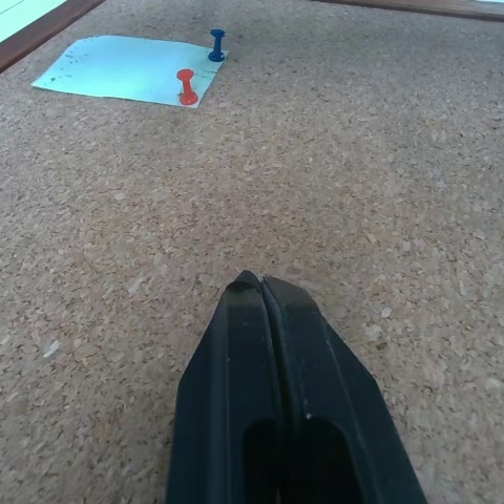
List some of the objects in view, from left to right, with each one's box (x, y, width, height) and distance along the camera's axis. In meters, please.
- light blue paper: [33, 36, 190, 72], 0.188 m
- red push pin: [177, 69, 21, 37], 0.166 m
- blue push pin: [208, 28, 17, 34], 0.186 m

